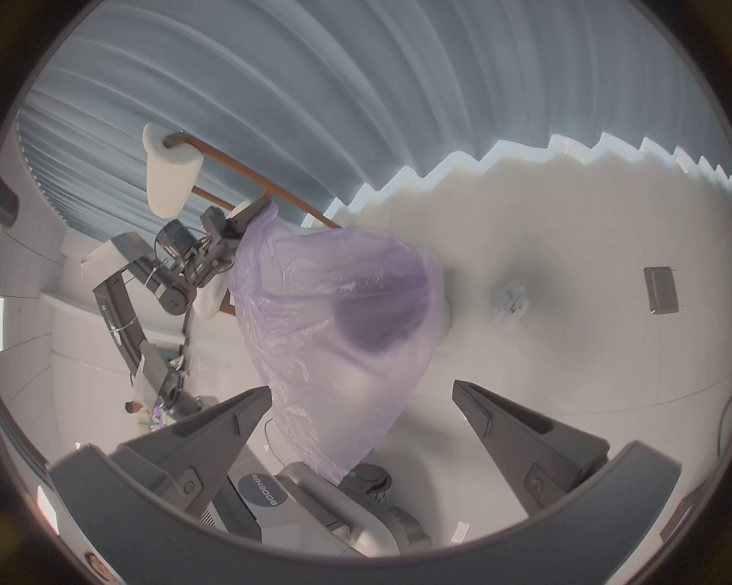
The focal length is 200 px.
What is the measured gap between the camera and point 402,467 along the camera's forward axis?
42.7 cm

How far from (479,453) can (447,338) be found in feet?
1.019

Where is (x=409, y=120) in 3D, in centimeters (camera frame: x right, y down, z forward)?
(13.4, -52.4, 47.5)

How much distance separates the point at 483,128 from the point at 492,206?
0.846 feet

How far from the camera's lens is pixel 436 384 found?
0.468 metres

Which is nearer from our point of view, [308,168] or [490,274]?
[490,274]

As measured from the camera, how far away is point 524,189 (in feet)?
1.578

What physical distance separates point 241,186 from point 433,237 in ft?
2.924

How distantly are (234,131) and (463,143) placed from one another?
0.829m

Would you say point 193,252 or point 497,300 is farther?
point 497,300

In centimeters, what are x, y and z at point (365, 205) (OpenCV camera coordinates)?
(-0.2, -40.3, 86.4)

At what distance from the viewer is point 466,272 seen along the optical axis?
0.543 metres

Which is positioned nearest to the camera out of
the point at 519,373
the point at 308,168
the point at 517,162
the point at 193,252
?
the point at 193,252

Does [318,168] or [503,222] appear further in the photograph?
[318,168]

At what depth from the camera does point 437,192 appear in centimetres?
66.3

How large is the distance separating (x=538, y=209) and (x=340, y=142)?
0.662 metres

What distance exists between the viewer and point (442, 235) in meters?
0.614

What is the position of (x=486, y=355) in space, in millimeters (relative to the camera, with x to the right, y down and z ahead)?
(313, 160, 450)

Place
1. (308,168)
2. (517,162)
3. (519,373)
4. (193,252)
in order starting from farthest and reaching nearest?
(308,168) → (517,162) → (519,373) → (193,252)

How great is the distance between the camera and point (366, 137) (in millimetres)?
574

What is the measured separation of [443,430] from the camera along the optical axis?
16.22 inches

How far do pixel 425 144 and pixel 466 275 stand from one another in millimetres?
468

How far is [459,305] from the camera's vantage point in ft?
1.746
